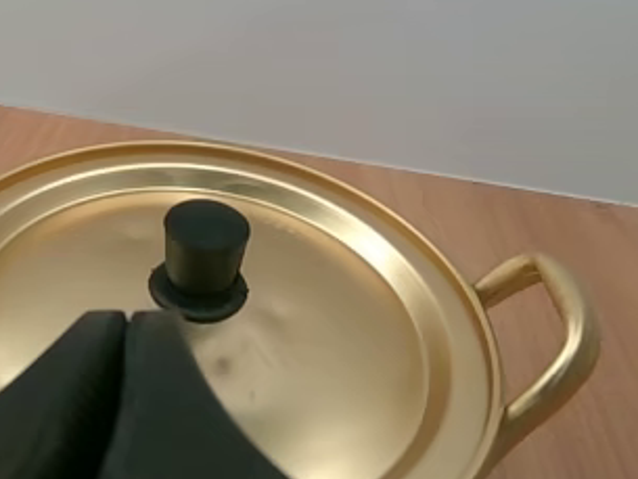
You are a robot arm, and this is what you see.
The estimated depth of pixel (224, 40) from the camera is 40.5 centimetres.
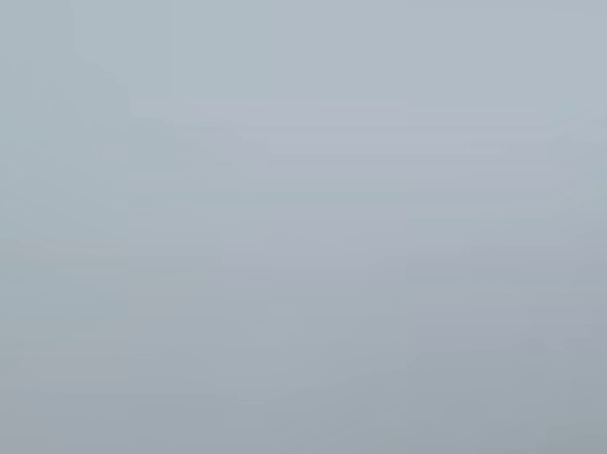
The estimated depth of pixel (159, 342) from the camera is 44.7 centimetres.
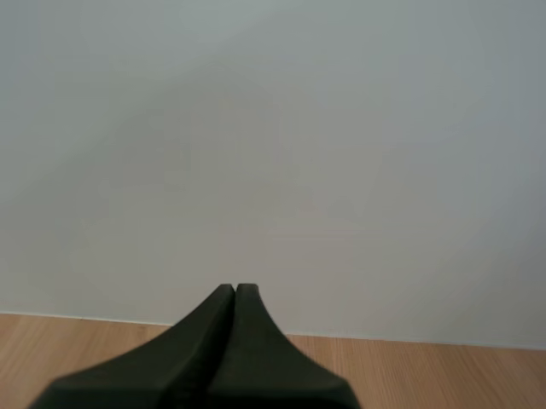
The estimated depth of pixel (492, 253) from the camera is 32.5 centimetres.
